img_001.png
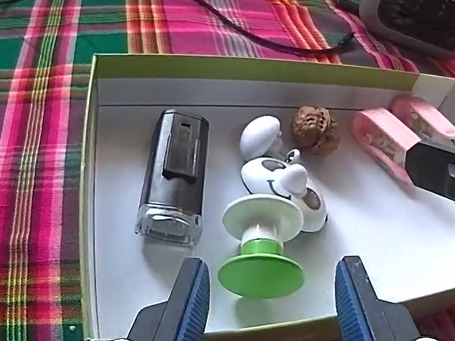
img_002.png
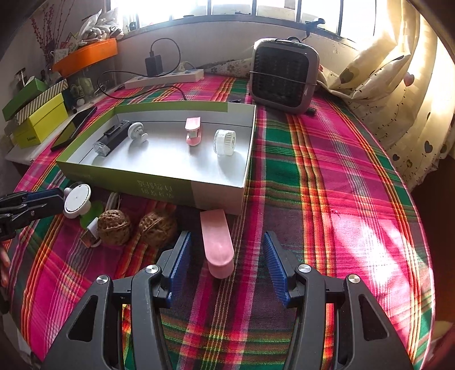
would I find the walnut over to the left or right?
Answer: Left.
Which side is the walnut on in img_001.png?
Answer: Right.
